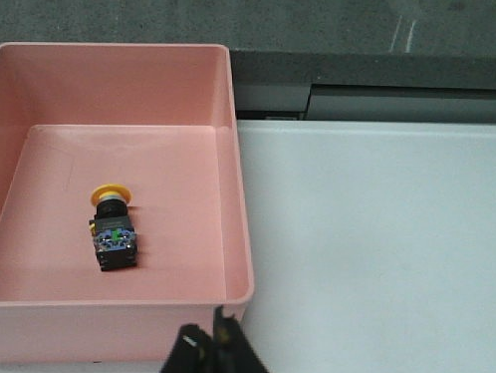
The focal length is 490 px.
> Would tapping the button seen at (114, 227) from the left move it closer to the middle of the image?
yes
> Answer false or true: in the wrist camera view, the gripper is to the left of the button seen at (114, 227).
false
